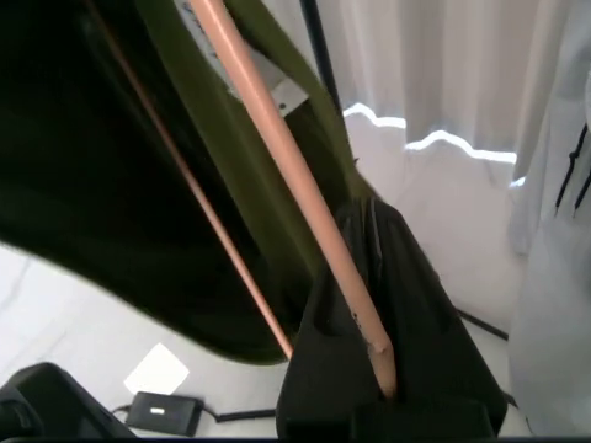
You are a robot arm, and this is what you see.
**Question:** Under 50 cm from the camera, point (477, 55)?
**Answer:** no

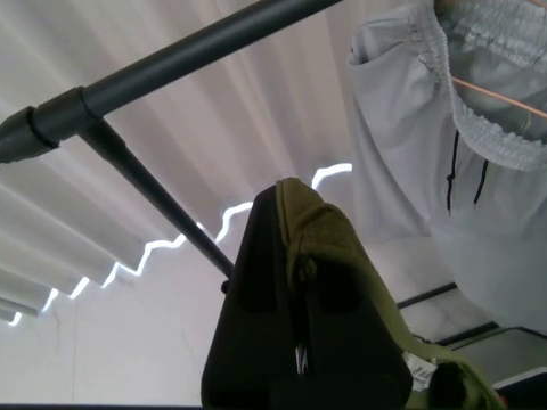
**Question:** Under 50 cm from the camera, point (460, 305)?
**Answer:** no

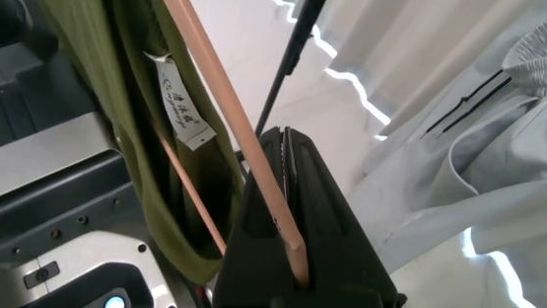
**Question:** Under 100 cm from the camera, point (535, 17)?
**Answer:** yes

